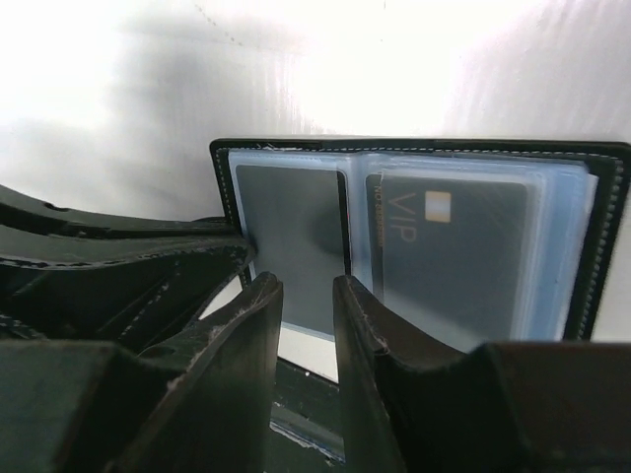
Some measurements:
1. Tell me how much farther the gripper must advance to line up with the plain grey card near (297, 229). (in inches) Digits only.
1.3
